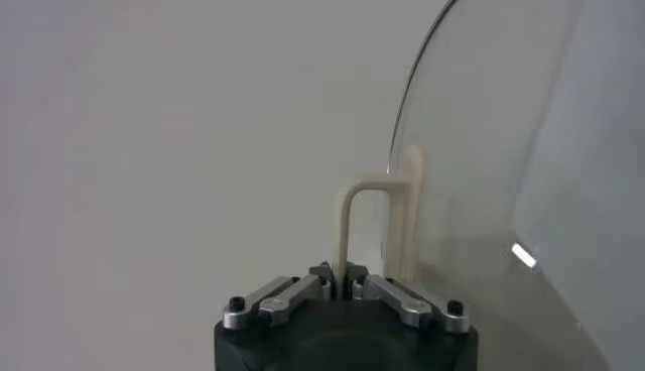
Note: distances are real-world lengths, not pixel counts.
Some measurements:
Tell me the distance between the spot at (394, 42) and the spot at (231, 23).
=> about 22.9cm
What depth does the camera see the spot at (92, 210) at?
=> about 50.8cm
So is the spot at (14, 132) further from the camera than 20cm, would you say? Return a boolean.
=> true
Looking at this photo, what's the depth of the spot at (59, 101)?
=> about 48.3cm
